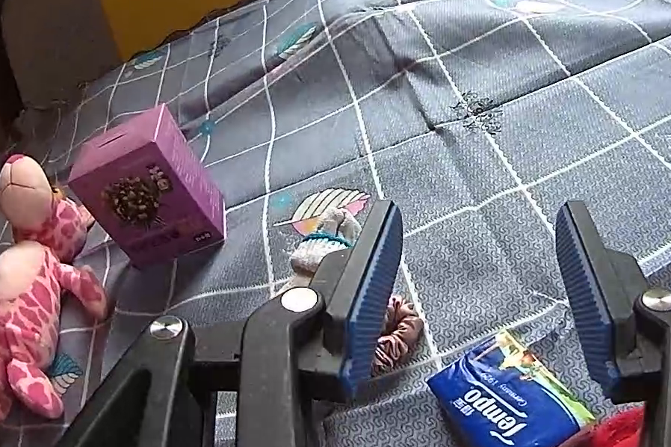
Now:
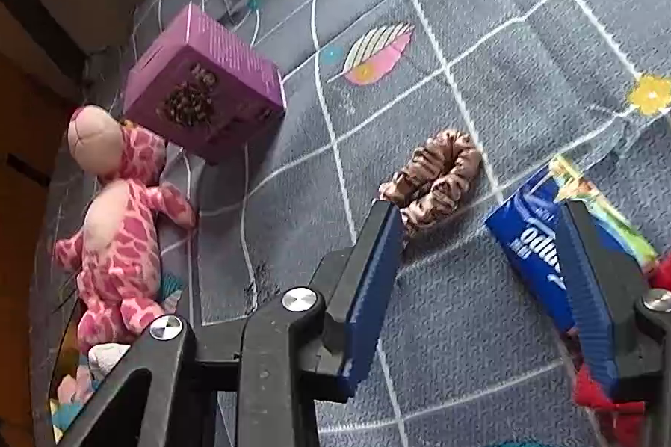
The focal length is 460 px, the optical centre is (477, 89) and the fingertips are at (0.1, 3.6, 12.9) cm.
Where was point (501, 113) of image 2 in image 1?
[446, 290]
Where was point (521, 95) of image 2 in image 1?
[468, 276]
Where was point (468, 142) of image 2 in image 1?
[412, 310]
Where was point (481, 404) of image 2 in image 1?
out of view
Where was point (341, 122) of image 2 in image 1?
[282, 267]
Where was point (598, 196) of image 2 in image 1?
[541, 367]
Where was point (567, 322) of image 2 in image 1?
out of view
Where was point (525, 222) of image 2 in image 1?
[470, 384]
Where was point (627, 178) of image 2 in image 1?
[565, 355]
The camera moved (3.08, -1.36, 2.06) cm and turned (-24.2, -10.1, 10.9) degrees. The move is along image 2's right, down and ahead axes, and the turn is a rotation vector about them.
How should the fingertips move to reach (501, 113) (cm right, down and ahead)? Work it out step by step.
In image 1: (446, 290)
Lens distortion: noticeable, but triangulation still works here
Corrected for the turn = (446, 290) rotated by (24.2, 10.1, -10.9) degrees = (545, 80)
Parallax in x = 545 - 501 = 44 px
Pixels from centre = 545 - 477 = 68 px
Depth = (focal length × move right - pixels from centre × move ahead) / parallax = (460 × 3.08 - 68 × 2.06) / 44 = (1416.8 - 140.08) / 44 = 1276.72 / 44 = 29.0 cm
Right of the camera = (x - centre x) × depth / focal length = (501 - 477) × 29.0 / 460 = 1.5 cm
Down from the camera = (y - centre y) × depth / focal length = (113 - 89) × 29.0 / 460 = 1.5 cm
From the fingertips = (right, down, depth) - fingertips = (1.5, 1.5, 29.0) - (0.1, 3.6, 12.9) = (1.4, -2.1, 16.1) cm
Between the fingers? no
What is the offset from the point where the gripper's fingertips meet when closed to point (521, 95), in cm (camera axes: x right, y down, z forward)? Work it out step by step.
In image 1: (468, 276)
Lens distortion: small
Corrected for the turn = (468, 276) rotated by (24.2, 10.1, -10.9) degrees = (564, 65)
Parallax in x = 564 - 521 = 43 px
Pixels from centre = 564 - 477 = 87 px
Depth = (focal length × move right - pixels from centre × move ahead) / parallax = (460 × 3.08 - 87 × 2.06) / 43 = (1416.8 - 179.22) / 43 = 1237.58 / 43 = 28.8 cm
Right of the camera = (x - centre x) × depth / focal length = (521 - 477) × 28.8 / 460 = 2.8 cm
Down from the camera = (y - centre y) × depth / focal length = (95 - 89) × 28.8 / 460 = 0.4 cm
From the fingertips = (right, down, depth) - fingertips = (2.8, 0.4, 28.8) - (0.1, 3.6, 12.9) = (2.7, -3.2, 15.9) cm
Between the fingers? no
